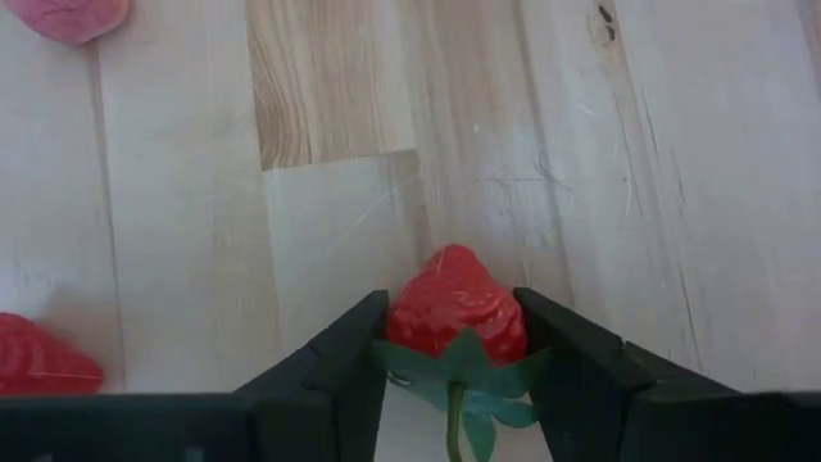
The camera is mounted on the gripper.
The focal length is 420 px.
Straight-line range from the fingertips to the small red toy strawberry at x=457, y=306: 2.5 cm.
